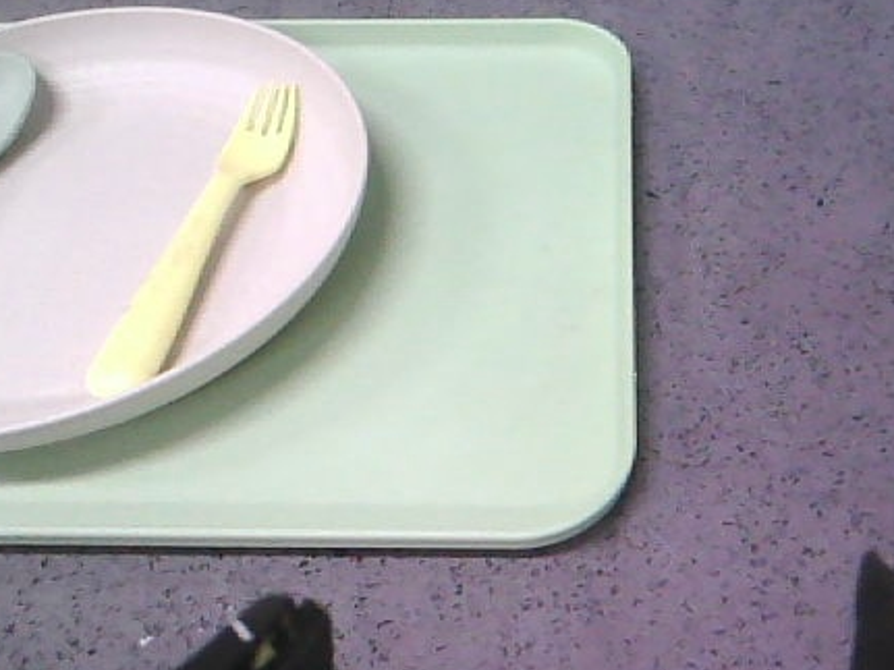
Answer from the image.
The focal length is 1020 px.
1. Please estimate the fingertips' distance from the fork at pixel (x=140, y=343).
26.5 centimetres
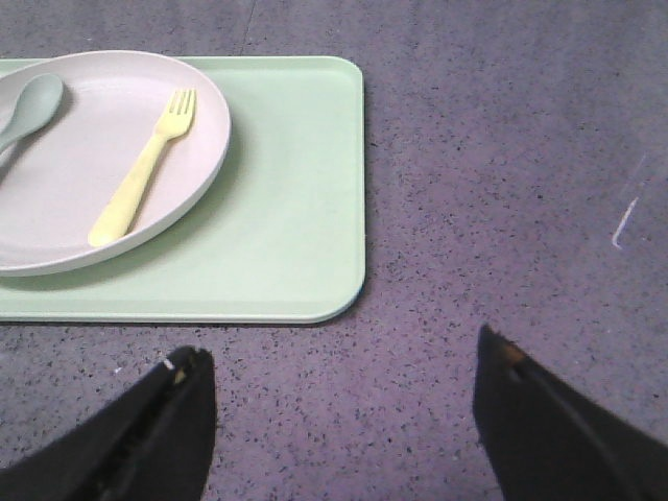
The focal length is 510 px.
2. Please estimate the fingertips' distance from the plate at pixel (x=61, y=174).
33.4 centimetres
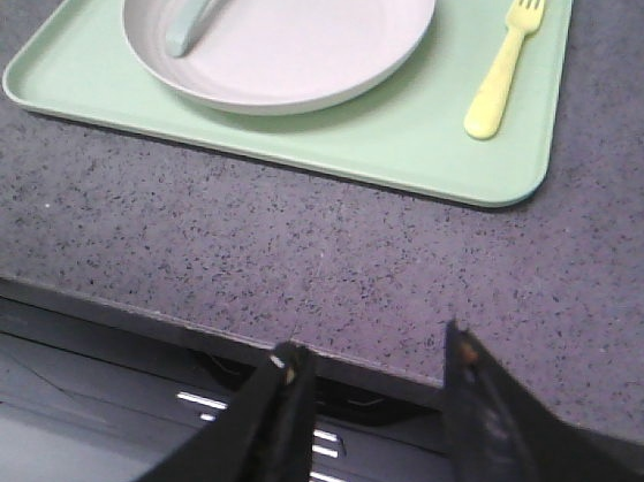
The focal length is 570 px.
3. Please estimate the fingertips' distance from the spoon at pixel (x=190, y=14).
37.7 centimetres
